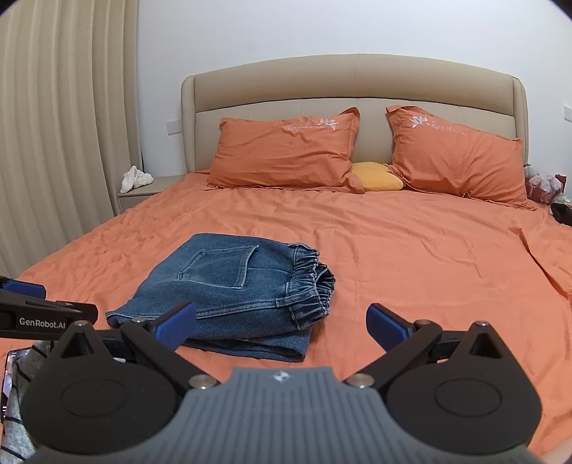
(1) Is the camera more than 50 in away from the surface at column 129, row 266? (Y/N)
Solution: N
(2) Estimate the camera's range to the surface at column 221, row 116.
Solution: 1.340 m
